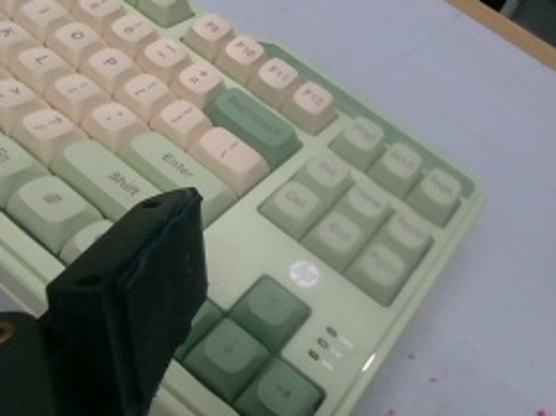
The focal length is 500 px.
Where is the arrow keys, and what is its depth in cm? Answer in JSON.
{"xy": [252, 352], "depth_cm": 14.2}
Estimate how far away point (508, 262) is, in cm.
24.5
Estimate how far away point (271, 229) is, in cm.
17.7
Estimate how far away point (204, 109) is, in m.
0.20
